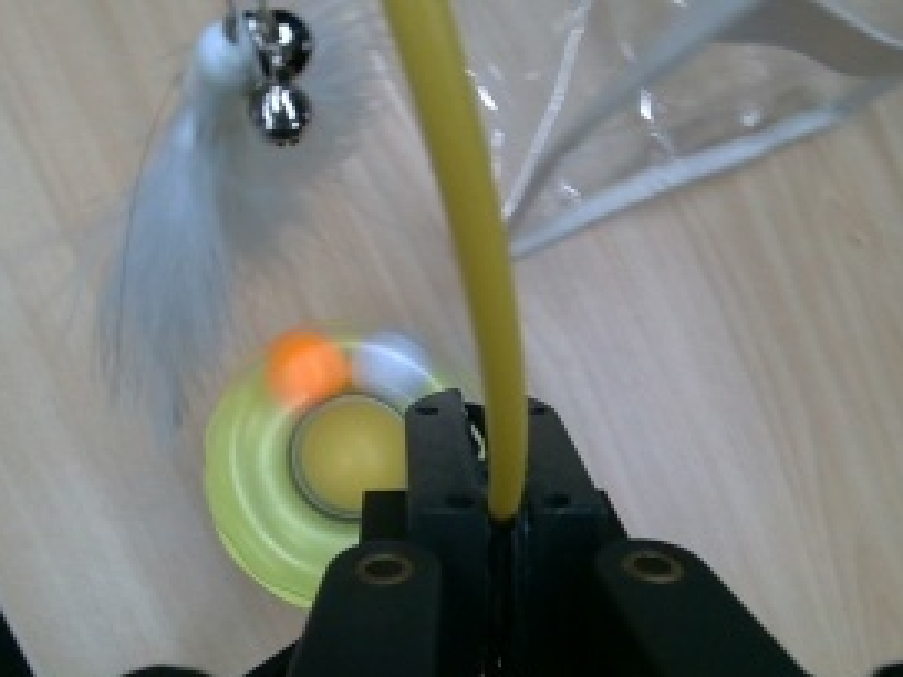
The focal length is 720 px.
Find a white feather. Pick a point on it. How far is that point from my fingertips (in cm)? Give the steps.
Where the fingertips would meet: pixel (474, 440), depth: about 11.2 cm
White feather: pixel (220, 190), depth: about 29.8 cm
Ahead = object depth - fingertip depth = 29.8 - 11.2 = 18.6 cm
Right of the fingertips: about -9.0 cm
Down from the fingertips: about -9.2 cm
Straight-line distance = sqrt(ahead^2 + right^2 + down^2) = sqrt(18.6^2 + (-9.0)^2 + (-9.2)^2) = 22.6 cm
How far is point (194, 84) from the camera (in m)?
0.296
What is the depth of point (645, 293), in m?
0.332
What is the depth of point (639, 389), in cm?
33.0
